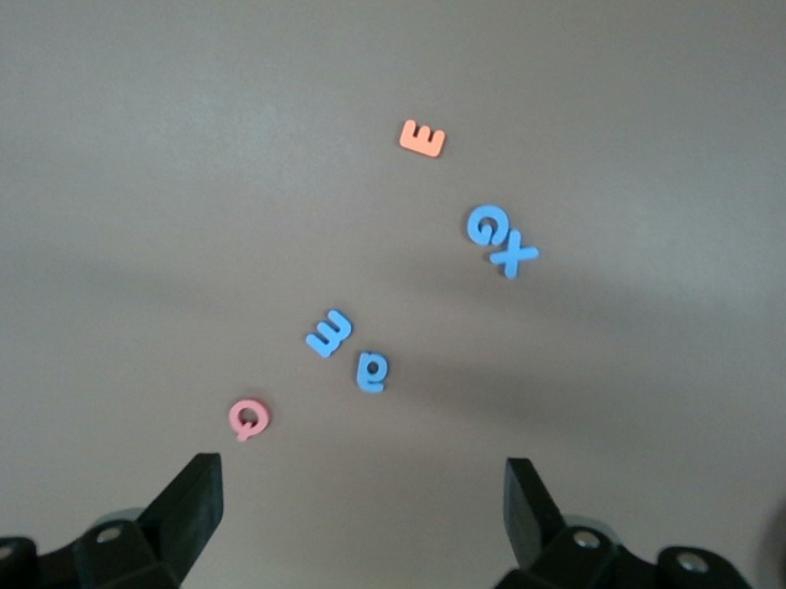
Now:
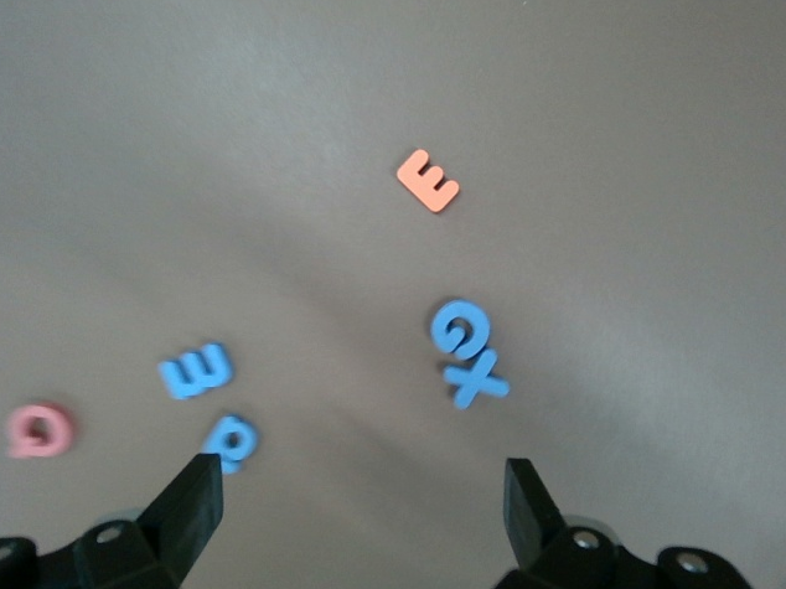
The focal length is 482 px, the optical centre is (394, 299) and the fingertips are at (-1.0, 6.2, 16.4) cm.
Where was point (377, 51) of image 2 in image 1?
[350, 70]
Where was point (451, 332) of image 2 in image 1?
[483, 230]
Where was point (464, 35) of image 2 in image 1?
[401, 31]
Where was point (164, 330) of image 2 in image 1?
[297, 316]
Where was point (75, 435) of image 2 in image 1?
[269, 412]
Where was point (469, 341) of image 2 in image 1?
[497, 231]
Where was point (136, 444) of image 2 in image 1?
[312, 400]
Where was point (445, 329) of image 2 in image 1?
[477, 230]
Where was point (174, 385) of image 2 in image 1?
[320, 348]
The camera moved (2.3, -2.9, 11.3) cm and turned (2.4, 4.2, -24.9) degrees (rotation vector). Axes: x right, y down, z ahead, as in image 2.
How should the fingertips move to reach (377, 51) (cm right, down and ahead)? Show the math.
In image 1: (350, 70)
Lens distortion: small
Without the rotation = (350, 70) rotated by (-2.4, -4.2, 24.9) degrees = (411, 89)
Parallax in y = 89 − 51 = 38 px
Pixels from centre = 89 − 299 = -210 px
Depth = (focal length × move down − pixels from centre × move ahead) / parallax = (482 × (-2.9) − (-210) × 11.3) / 38 = (-1397.8 − (-2373)) / 38 = 975.2 / 38 = 25.7 cm
Right of the camera = (x − centre x) × depth / focal length = (377 − 394) × 25.7 / 482 = -0.9 cm
Down from the camera = (y − centre y) × depth / focal length = (51 − 299) × 25.7 / 482 = -13.2 cm
Offset = (right, down, depth) − fingertips = (-0.9, -13.2, 25.7) − (-1.0, 6.2, 16.4) = (0.1, -19.4, 9.3) cm
Would closing now pinch that exact spot? no
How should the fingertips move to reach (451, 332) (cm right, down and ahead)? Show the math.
In image 1: (483, 230)
Lens distortion: small
Without the rotation = (483, 230) rotated by (-2.4, -4.2, 24.9) degrees = (464, 286)
Parallax in y = 286 − 332 = -46 px
Pixels from centre = 286 − 299 = -13 px
Depth = (focal length × move down − pixels from centre × move ahead) / parallax = (482 × (-2.9) − (-13) × 11.3) / (-46) = (-1397.8 − (-146.9)) / (-46) = -1250.9 / (-46) = 27.2 cm
Right of the camera = (x − centre x) × depth / focal length = (451 − 394) × 27.2 / 482 = 3.2 cm
Down from the camera = (y − centre y) × depth / focal length = (332 − 299) × 27.2 / 482 = 1.9 cm
Offset = (right, down, depth) − fingertips = (3.2, 1.9, 27.2) − (-1.0, 6.2, 16.4) = (4.2, -4.3, 10.8) cm
Would closing now pinch that exact spot? no
